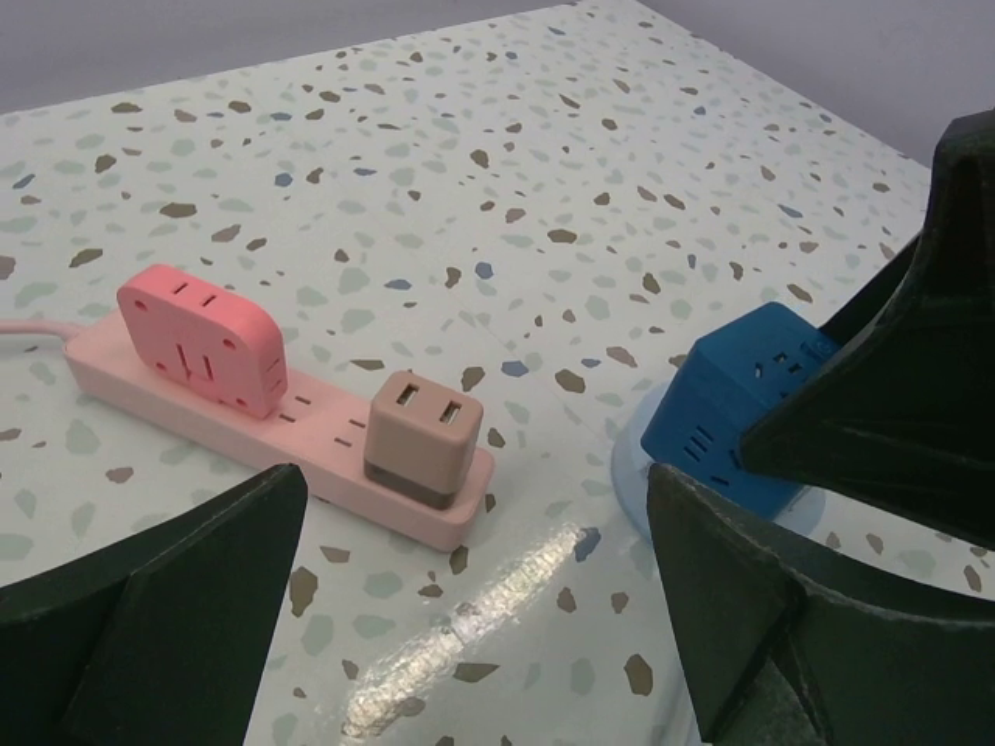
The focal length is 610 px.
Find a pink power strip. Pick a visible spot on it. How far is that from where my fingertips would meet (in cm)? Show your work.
Where the fingertips would meet: pixel (473, 478), depth ≈ 14.8 cm
Pink power strip: pixel (316, 428), depth ≈ 26.7 cm
Forward = object depth − fingertip depth = 26.7 − 14.8 = 11.9 cm
Right of the fingertips ≈ -7.6 cm
Down from the fingertips ≈ -0.2 cm
Distance = √(forward² + right² + down²) = √(11.9² + (-7.6)² + (-0.2)²) = 14.1 cm
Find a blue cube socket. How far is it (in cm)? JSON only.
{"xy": [754, 361], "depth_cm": 21.6}
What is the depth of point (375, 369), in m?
0.330
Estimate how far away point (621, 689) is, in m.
0.249
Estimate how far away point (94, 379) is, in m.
0.273
